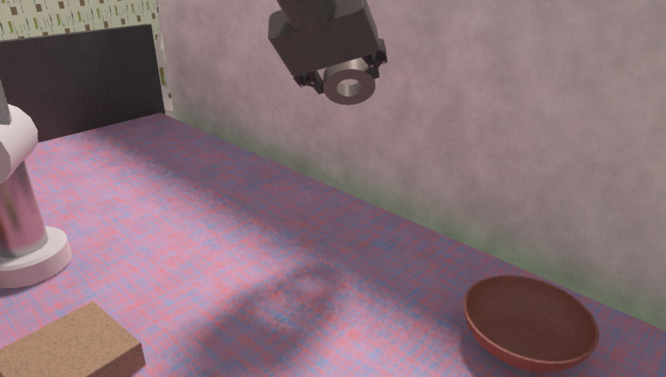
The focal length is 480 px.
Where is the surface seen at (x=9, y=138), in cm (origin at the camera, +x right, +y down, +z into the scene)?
(-37.0, -5.7, 55.4)

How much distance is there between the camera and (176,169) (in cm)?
94.0

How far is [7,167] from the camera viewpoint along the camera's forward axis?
0.552m

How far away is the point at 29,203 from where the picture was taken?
609 mm

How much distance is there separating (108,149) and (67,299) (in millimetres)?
500

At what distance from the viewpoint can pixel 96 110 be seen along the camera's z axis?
1125 millimetres

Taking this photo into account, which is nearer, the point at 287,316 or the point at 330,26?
the point at 330,26

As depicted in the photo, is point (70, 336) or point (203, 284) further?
point (203, 284)

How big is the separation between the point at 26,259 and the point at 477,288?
56.1 cm

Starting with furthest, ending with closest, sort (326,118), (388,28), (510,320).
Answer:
(326,118), (388,28), (510,320)

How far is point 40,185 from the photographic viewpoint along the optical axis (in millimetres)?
873

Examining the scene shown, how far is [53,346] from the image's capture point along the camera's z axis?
1.598 ft

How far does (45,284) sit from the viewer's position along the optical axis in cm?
62.4

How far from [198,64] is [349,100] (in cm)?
62.5

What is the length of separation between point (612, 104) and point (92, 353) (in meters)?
0.625

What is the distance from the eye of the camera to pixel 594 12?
1.784ft

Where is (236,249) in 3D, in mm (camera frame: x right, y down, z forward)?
(-140, 88, 699)
